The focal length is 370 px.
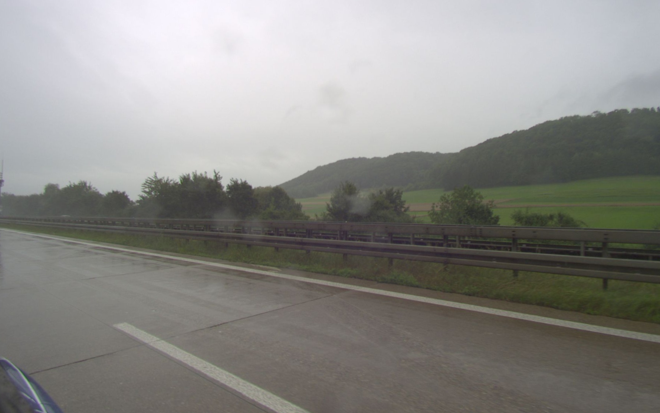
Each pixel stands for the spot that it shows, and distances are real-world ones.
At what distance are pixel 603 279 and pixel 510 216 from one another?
2656cm

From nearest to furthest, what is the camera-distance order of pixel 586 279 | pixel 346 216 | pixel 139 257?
1. pixel 586 279
2. pixel 139 257
3. pixel 346 216

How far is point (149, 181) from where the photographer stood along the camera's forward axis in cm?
6797

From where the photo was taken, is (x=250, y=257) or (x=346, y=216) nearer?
(x=250, y=257)

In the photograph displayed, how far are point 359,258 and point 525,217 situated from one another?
1031 inches

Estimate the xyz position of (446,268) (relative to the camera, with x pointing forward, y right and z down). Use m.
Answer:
(7.21, 2.25, 1.17)

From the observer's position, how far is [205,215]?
5899 cm

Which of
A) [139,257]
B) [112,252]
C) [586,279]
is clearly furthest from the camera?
[112,252]

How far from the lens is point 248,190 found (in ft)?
175

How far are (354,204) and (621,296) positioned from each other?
115ft

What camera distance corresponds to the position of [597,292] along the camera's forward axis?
614 centimetres

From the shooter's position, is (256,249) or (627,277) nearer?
(627,277)

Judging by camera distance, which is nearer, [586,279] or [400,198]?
[586,279]

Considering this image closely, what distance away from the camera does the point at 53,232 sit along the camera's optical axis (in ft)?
86.7

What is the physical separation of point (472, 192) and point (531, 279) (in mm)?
53906

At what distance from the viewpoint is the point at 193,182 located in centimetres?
6010

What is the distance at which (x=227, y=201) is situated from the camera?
178ft

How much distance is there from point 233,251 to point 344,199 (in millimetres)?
28725

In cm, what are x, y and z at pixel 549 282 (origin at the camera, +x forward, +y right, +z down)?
(659, 386, 129)

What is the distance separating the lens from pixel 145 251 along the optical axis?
14830 millimetres

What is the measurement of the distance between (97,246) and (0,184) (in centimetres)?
4743

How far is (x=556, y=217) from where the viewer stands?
96.0ft

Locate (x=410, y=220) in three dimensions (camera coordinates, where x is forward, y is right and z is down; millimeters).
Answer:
(35418, 7619, 1238)
